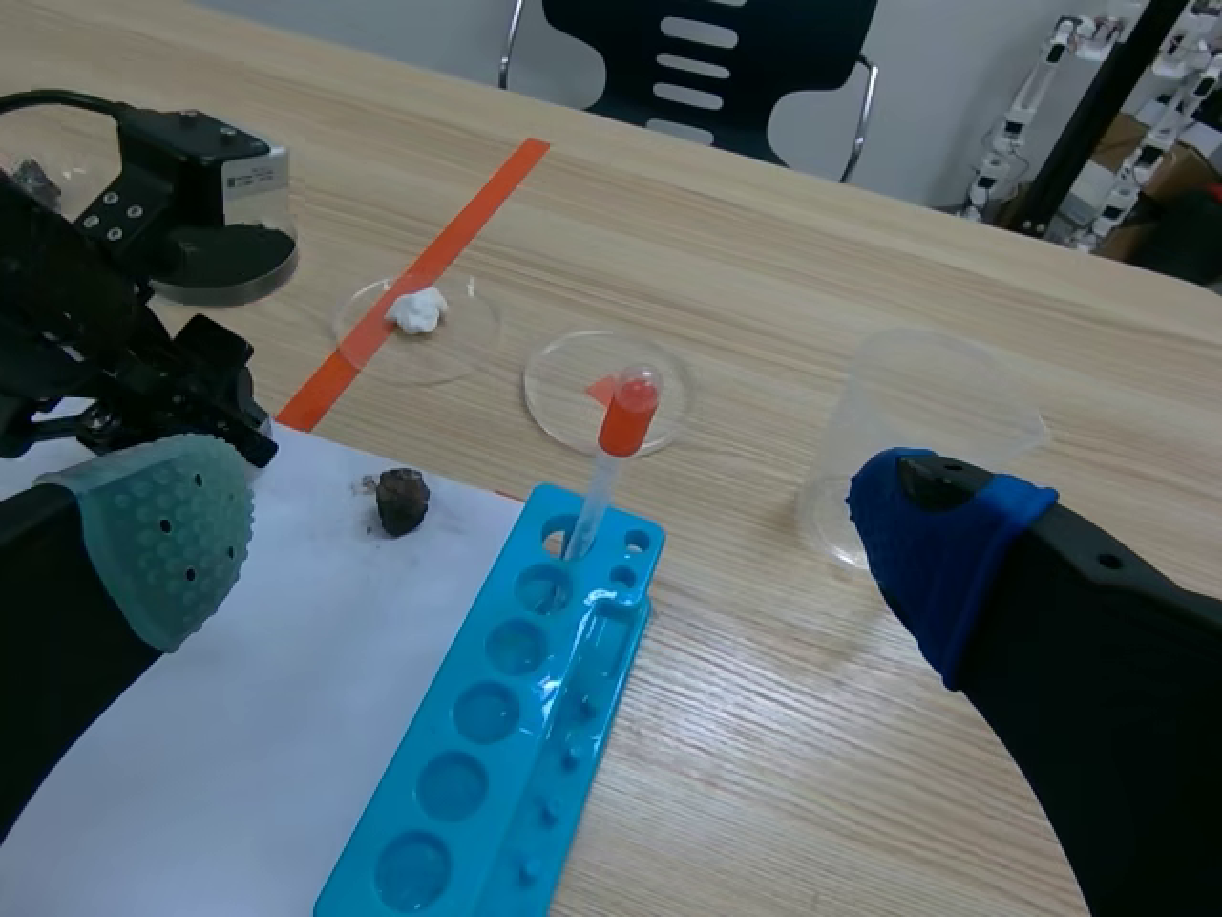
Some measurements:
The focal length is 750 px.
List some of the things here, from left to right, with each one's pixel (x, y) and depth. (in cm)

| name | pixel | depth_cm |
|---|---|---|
| white paper sheet | [231, 778] | 25.9 |
| dark brown rock | [401, 493] | 32.2 |
| white cotton ball | [421, 312] | 40.7 |
| clear petri dish | [464, 341] | 41.6 |
| blue test tube rack | [476, 809] | 20.2 |
| clear petri dish | [568, 384] | 40.4 |
| plastic pipette | [634, 400] | 19.0 |
| black chair | [718, 71] | 110.5 |
| clear plastic beaker | [944, 394] | 32.6 |

